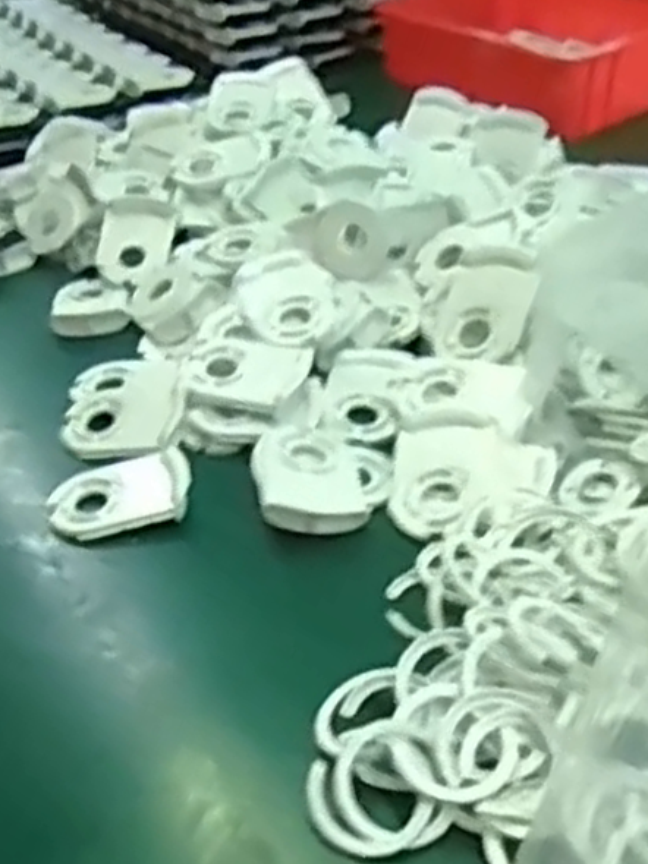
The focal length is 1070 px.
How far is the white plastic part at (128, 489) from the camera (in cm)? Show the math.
Endpoints: (47, 515), (192, 481)
Physical span ~ 8.9 cm
Span in the image = sqrt((192 - 47)**2 + (515 - 481)**2) = 149 px
Depth = focal length * physical span / span in the image = 1070 * 8.9 / 149 = 63.9 cm
